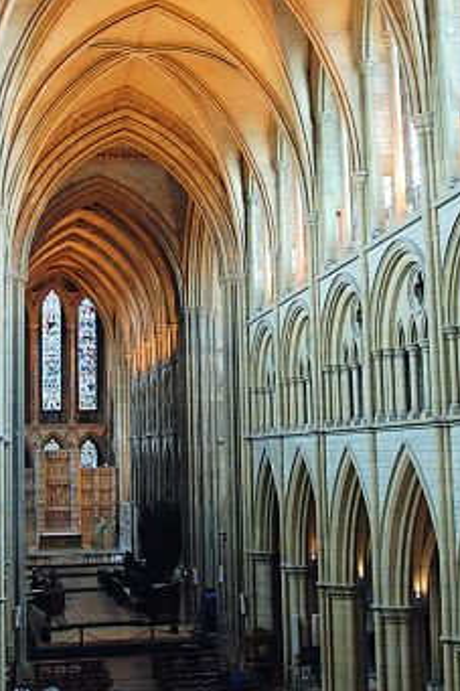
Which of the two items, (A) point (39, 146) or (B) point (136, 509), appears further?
(B) point (136, 509)

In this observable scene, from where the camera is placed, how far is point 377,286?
79.0ft

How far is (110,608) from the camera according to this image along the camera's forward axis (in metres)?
49.3

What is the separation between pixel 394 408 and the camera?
925 inches

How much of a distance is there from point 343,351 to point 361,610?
608 cm

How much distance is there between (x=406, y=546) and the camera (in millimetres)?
23253

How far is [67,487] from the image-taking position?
6863cm

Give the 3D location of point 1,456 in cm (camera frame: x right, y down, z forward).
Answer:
(-569, 277, 2854)

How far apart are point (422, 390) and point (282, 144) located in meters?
12.0

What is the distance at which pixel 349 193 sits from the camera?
26430 millimetres

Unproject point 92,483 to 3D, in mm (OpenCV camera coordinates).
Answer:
(-8232, 8216, 68767)

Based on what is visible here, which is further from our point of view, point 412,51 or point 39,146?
point 39,146

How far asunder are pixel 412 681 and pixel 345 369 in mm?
7248

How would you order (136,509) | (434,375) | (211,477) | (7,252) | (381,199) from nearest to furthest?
(434,375)
(381,199)
(7,252)
(211,477)
(136,509)

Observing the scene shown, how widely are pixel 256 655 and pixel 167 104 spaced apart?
1750 cm

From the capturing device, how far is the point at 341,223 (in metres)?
28.1

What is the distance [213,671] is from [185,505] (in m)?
10.9

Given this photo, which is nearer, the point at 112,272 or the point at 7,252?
the point at 7,252

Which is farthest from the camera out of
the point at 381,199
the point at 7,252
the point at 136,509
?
the point at 136,509

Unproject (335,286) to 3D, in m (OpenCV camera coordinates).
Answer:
(2.50, -1.40, 27.23)

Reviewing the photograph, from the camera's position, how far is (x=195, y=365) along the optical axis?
46056 millimetres

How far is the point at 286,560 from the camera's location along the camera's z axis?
32.3 metres

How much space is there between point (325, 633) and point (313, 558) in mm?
5711
